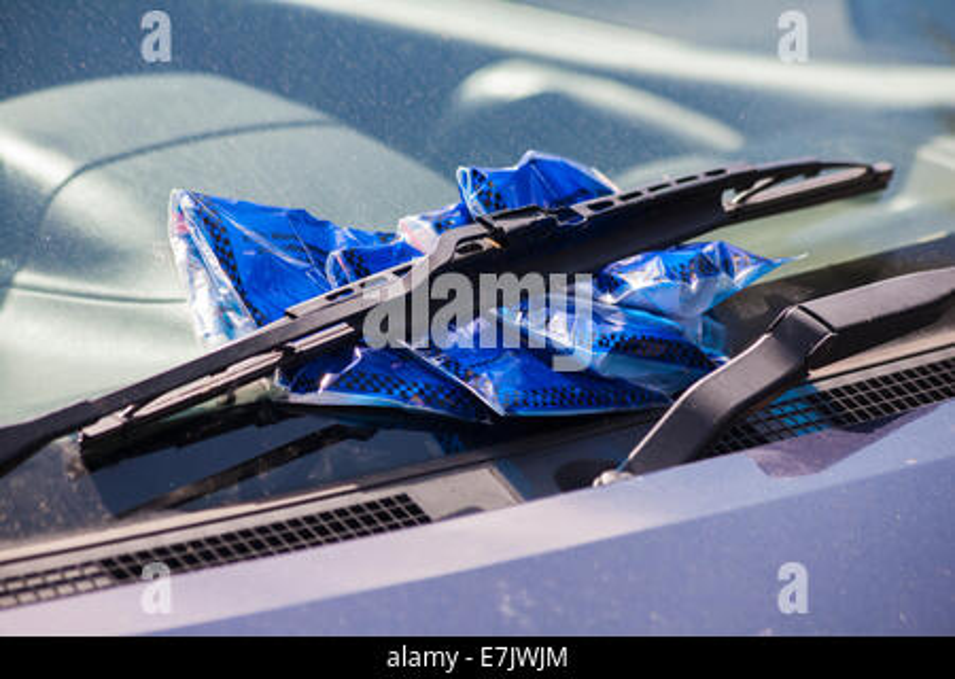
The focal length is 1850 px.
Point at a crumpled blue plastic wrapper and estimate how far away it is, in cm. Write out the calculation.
Location: (467, 376)
Endpoints: (183, 274), (718, 329)
Size in the image = sqrt((718 - 183)^2 + (329 - 274)^2) = 538 px
Physical size: about 27.0 cm
Distance = focal length * physical size / size in the image = 1850 * 27.0 / 538 = 92.8 cm
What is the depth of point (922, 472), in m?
0.84
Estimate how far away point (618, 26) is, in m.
1.16
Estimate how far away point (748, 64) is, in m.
1.15
